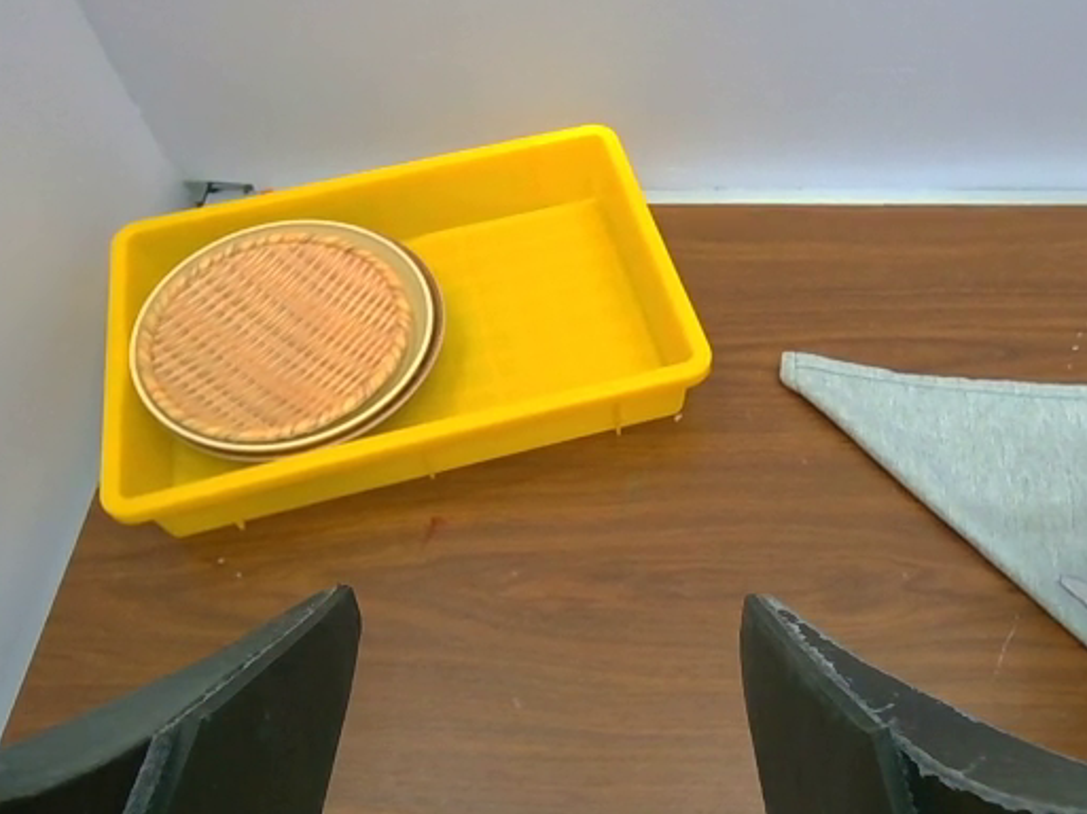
**I'm about to grab the round brown woven disc. How wide is it? Use a full sentence.**
The span of the round brown woven disc from edge to edge is 179 millimeters.

**What's the distance from my viewpoint to the grey napkin? Use a full sentence.**
Seen from the camera, the grey napkin lies at a depth of 526 millimeters.

